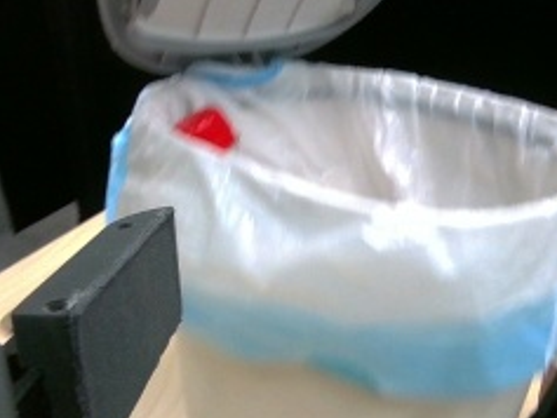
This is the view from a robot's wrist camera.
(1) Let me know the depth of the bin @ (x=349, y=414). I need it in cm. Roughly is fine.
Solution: 20 cm.
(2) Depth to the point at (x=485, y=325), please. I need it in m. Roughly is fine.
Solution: 0.15 m.
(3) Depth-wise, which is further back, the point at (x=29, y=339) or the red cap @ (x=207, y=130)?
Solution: The red cap @ (x=207, y=130).
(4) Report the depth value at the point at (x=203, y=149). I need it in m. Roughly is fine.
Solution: 0.19 m.
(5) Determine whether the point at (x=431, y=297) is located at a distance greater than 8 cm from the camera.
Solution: Yes.
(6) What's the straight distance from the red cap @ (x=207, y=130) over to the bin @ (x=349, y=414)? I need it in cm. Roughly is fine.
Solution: 16 cm.
